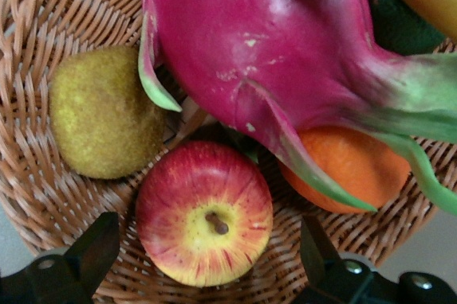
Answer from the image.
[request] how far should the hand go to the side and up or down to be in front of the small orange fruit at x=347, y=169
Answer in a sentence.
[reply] The lateral and vertical move bringing the gripper in line with the small orange fruit at x=347, y=169 is 6.7 centimetres to the right and 3.8 centimetres up.
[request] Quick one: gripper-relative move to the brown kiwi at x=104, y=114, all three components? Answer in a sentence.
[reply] Along the gripper's own axes, the brown kiwi at x=104, y=114 is offset from the fingertips by 4.8 centimetres to the left, 6.5 centimetres up and 1.7 centimetres back.
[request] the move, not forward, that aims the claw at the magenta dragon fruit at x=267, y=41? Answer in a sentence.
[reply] Aiming the tool tip at the magenta dragon fruit at x=267, y=41 without moving forward requires 2.4 centimetres to the right and 9.3 centimetres up.
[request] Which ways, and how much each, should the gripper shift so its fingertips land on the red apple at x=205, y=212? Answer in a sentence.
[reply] Relative to the gripper's fingertips, the red apple at x=205, y=212 is positioned 0.1 centimetres to the left, 1.8 centimetres up and 1.6 centimetres back.
